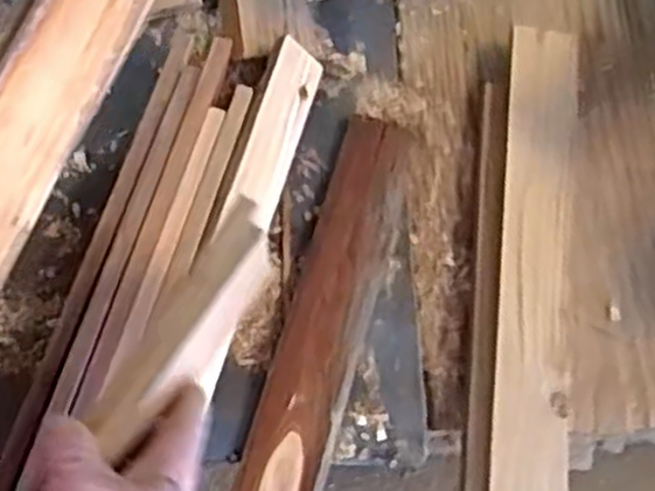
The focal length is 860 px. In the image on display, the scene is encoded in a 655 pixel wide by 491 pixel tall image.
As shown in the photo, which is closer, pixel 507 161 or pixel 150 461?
pixel 150 461

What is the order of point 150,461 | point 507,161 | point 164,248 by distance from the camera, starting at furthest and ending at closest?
1. point 507,161
2. point 164,248
3. point 150,461

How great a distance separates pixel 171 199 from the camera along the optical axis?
2.130 feet

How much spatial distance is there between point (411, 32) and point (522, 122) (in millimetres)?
130

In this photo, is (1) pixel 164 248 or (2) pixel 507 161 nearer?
(1) pixel 164 248

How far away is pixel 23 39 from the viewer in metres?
0.501

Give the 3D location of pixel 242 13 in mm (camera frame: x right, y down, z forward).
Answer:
(-74, -197, 734)

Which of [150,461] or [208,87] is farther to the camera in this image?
[208,87]

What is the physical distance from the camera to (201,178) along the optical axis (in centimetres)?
65.9

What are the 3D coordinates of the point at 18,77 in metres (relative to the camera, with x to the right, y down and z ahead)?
(-0.184, -0.101, 0.492)

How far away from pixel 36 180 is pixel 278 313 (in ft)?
0.800

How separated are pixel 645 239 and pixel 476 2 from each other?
0.246 meters

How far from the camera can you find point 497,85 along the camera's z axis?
774mm

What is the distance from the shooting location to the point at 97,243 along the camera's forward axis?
0.629m

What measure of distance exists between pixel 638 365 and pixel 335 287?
9.52 inches

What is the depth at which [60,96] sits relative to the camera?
0.507 meters

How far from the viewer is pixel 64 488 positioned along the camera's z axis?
16.23 inches

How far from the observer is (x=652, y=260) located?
74.8cm

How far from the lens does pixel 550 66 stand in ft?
2.507

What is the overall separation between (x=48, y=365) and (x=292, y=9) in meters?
0.373

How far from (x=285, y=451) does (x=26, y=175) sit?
10.92 inches

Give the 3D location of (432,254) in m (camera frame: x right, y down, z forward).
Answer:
(0.080, 0.007, 0.722)

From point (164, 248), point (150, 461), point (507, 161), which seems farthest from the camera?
point (507, 161)
